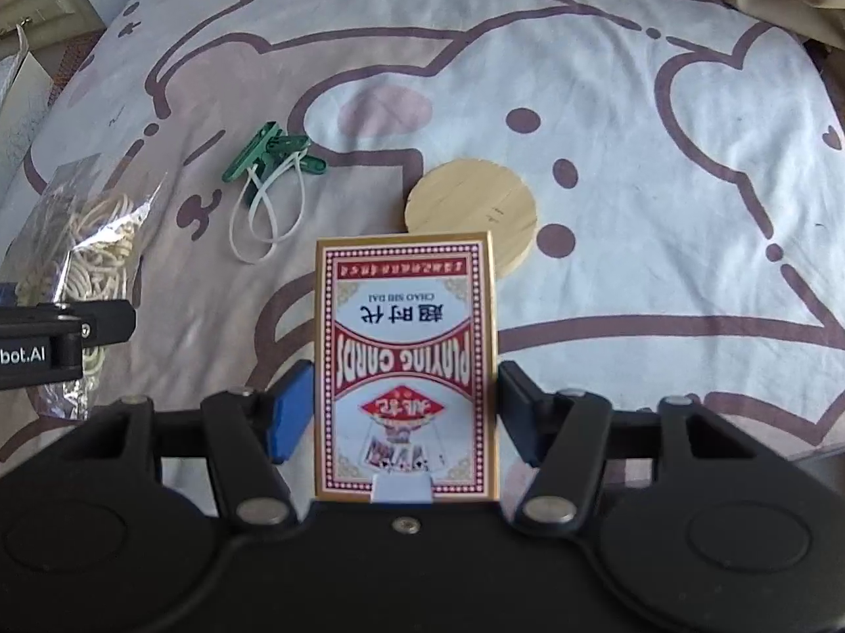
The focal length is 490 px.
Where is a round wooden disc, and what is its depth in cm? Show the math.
Location: (466, 196)
Edges: (420, 180), (533, 238)
Span in the image = √((533 - 420)² + (238 - 180)²) = 127 px
True span ≈ 6.5 cm
Depth = focal length · true span / span in the image = 490 · 6.5 / 127 = 25.1 cm
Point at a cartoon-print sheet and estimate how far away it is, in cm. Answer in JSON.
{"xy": [704, 255], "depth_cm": 23.2}
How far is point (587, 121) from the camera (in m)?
0.277
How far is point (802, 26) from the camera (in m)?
0.300
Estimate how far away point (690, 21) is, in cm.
31.6
